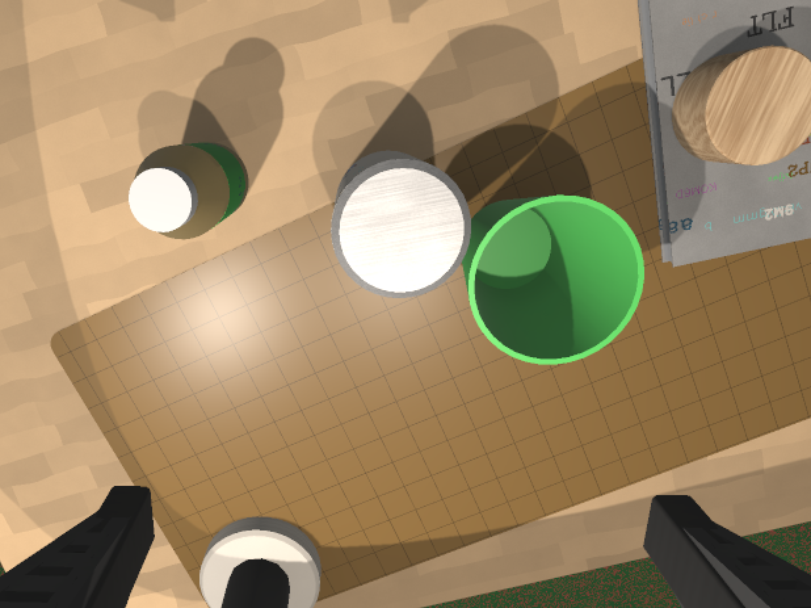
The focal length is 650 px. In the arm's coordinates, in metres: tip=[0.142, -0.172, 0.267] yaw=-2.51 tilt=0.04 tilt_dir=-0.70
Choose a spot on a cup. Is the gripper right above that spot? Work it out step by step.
Cup: at (551, 276)
Spot straight below the gripper: (366, 264)
Offset right in the image ~ 0.121 m
Offset up in the image ~ -0.028 m
Image right, in the arm's axes = (cos(yaw), sin(yaw)) = (cos(-2.51), sin(-2.51)) = (-0.807, -0.590)
Image up, in the arm's axes = (-sin(yaw), cos(yaw)) = (0.590, -0.807)
Move = offset right * image right + offset up * image up = 0.121 * (-0.807, -0.590) + (-0.028) * (0.590, -0.807) = (-0.114, -0.049) m
Target = tip + move = (0.142, -0.172) + (-0.114, -0.049) = (0.028, -0.221) m
Distance to move = sqrt((-0.114)**2 + (-0.049)**2) = 0.124 m
Lined up (within 0.02 m)? 0.124 >= 0.02, so no
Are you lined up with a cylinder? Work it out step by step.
Cylinder: at (748, 105)
Spot straight below the gripper: (366, 264)
Offset right in the image ~ 0.204 m
Offset up in the image ~ 0.075 m
Image right, in the arm's axes = (cos(yaw), sin(yaw)) = (cos(-2.51), sin(-2.51)) = (-0.807, -0.590)
Image up, in the arm's axes = (-sin(yaw), cos(yaw)) = (0.590, -0.807)
Move = offset right * image right + offset up * image up = 0.204 * (-0.807, -0.590) + 0.075 * (0.590, -0.807) = (-0.120, -0.181) m
Target = tip + move = (0.142, -0.172) + (-0.120, -0.181) = (0.022, -0.353) m
Distance to move = sqrt((-0.120)**2 + (-0.181)**2) = 0.217 m
Lined up (within 0.02 m)? 0.217 >= 0.02, so no
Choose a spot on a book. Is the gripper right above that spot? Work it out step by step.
Book: at (795, 184)
Spot straight below the gripper: (366, 264)
Offset right in the image ~ 0.263 m
Offset up in the image ~ 0.032 m
Image right, in the arm's axes = (cos(yaw), sin(yaw)) = (cos(-2.51), sin(-2.51)) = (-0.807, -0.590)
Image up, in the arm's axes = (-sin(yaw), cos(yaw)) = (0.590, -0.807)
Move = offset right * image right + offset up * image up = 0.263 * (-0.807, -0.590) + 0.032 * (0.590, -0.807) = (-0.193, -0.181) m
Target = tip + move = (0.142, -0.172) + (-0.193, -0.181) = (-0.051, -0.353) m
Distance to move = sqrt((-0.193)**2 + (-0.181)**2) = 0.265 m
Lined up (within 0.02 m)? 0.265 >= 0.02, so no
